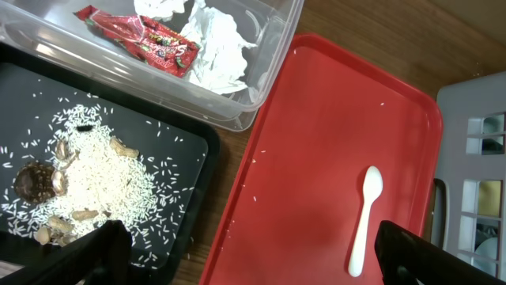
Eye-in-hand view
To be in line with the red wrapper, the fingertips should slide twelve centimetres to the left.
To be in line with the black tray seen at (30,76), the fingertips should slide twenty-five centimetres to the left.
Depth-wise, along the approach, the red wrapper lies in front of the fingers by twenty-five centimetres.
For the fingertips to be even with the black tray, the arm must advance twenty-one centimetres.
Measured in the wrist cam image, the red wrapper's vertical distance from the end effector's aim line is five centimetres up.
